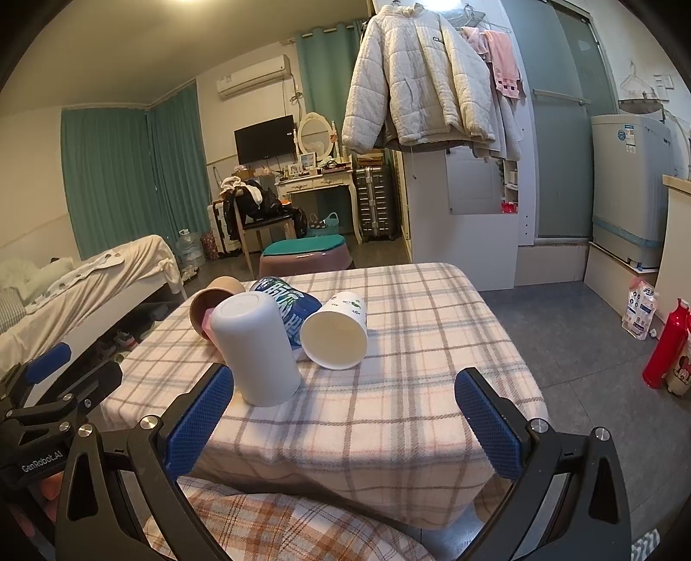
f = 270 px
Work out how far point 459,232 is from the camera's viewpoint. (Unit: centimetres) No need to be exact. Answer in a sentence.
Along the camera's viewing axis, point 459,232 is 126cm out.
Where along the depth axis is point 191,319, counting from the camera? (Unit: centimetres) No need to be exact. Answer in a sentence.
From the lens, point 191,319 is about 34cm away.
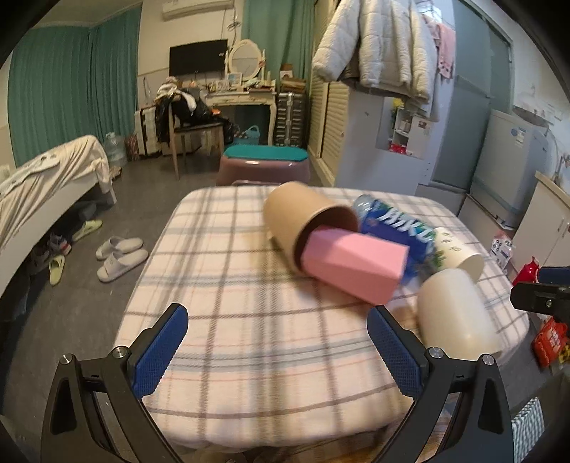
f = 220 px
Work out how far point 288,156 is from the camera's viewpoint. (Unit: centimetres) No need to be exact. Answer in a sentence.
Along the camera's viewing axis, point 288,156 is 74cm out.
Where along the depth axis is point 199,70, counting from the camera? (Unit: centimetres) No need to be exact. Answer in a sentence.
From the lens, point 199,70 is about 189cm away.
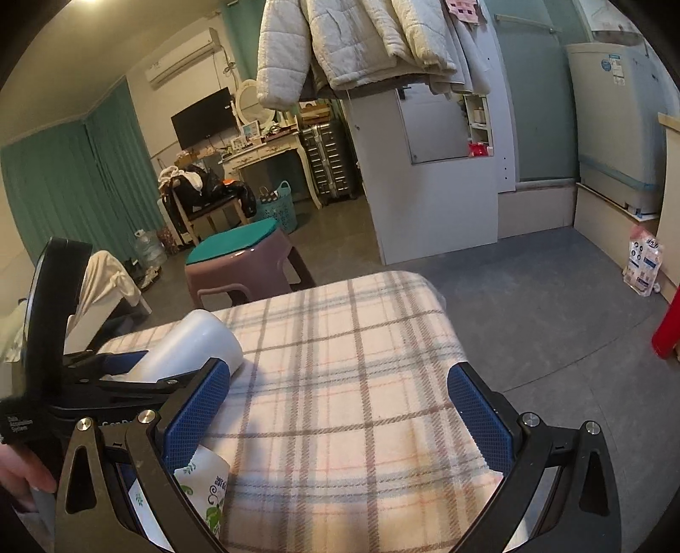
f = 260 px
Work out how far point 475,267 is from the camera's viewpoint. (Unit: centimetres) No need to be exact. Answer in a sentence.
Along the camera's viewing axis, point 475,267 is 106cm out.
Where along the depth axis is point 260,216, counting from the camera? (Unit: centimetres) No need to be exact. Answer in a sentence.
From the lens, point 260,216 is about 172cm away.
